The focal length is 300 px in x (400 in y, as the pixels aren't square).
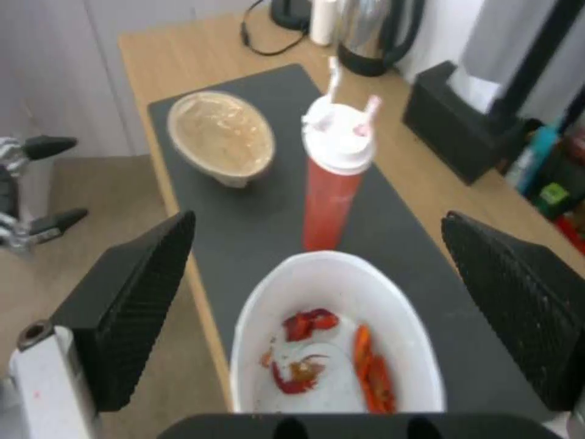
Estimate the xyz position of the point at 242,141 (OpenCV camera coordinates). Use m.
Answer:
(-0.099, -0.112, 0.576)

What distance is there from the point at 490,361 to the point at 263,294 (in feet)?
1.179

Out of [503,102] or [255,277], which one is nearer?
[255,277]

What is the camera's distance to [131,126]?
1545 millimetres

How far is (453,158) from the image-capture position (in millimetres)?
644

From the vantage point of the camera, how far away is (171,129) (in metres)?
0.528

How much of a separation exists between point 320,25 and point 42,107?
134.2cm

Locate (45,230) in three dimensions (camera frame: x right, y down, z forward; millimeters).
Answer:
(-302, 11, 358)

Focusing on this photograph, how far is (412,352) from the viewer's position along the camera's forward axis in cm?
36.7

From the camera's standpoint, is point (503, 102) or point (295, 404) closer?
point (295, 404)

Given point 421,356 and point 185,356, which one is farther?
point 185,356

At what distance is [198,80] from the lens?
0.719m

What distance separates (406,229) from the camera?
556 millimetres

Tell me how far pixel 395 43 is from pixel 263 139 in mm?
477

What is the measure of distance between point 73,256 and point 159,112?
1.004m

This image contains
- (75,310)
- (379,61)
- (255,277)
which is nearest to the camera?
(75,310)

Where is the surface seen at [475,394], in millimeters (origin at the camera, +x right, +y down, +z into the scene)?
(262, 191, 420)

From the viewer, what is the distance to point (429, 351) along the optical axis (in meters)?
0.348

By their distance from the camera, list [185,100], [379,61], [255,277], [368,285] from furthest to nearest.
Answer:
1. [379,61]
2. [185,100]
3. [255,277]
4. [368,285]

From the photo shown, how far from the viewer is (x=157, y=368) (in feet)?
3.745

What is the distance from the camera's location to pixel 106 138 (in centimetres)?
154.1

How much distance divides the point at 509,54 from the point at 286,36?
1.912 feet

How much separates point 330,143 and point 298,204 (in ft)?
0.695
